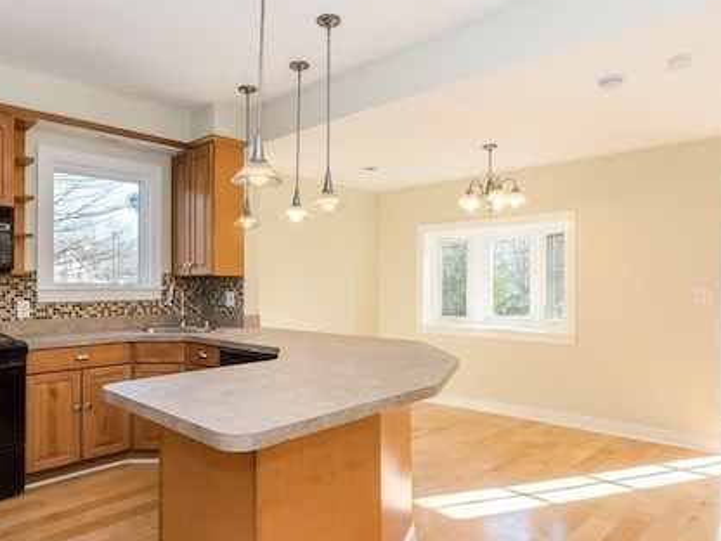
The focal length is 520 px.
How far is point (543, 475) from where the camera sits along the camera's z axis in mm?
3394

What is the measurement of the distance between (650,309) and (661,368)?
46 cm

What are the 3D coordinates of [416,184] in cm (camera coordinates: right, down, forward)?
(58, -91, 568)

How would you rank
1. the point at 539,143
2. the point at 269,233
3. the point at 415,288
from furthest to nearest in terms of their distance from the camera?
the point at 415,288 → the point at 269,233 → the point at 539,143

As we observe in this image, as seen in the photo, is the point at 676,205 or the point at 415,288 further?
the point at 415,288

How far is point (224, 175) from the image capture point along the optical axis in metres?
3.88

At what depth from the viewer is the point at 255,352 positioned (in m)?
2.97

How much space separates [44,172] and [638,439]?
490 centimetres

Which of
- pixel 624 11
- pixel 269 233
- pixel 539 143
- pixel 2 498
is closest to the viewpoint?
pixel 624 11

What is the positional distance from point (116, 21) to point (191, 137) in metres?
1.47

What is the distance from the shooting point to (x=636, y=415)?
4.33 metres

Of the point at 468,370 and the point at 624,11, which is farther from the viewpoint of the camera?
the point at 468,370

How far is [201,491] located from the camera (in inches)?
65.7

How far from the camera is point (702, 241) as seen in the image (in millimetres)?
4103

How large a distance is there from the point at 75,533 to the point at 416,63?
3050 mm

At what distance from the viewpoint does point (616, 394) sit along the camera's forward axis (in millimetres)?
4436

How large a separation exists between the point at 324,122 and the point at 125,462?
2685mm

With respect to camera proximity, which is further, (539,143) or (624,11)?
(539,143)

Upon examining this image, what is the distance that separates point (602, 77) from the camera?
9.20 ft

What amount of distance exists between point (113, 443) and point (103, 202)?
1.78 m

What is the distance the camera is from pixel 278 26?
107 inches

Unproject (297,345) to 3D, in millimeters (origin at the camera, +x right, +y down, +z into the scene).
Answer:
(-358, 419, 2833)

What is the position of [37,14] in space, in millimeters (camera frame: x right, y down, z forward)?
(-1641, -1292, 2536)
